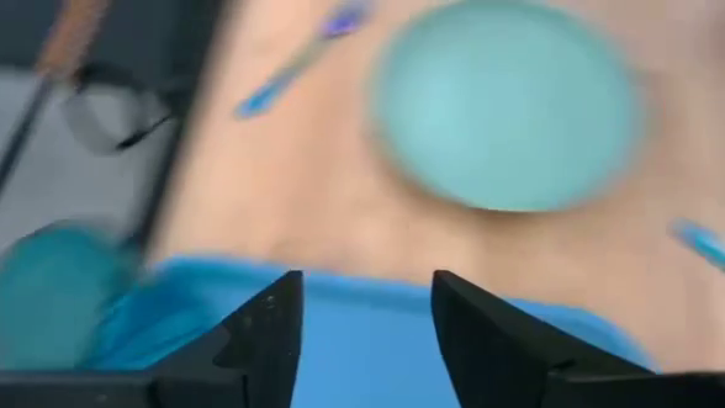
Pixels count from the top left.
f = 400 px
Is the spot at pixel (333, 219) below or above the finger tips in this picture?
above
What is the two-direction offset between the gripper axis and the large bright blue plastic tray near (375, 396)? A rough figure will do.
right by 2 cm, then down by 19 cm
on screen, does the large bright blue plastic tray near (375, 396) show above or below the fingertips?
below
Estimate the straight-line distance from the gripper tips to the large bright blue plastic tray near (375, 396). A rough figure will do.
25 cm
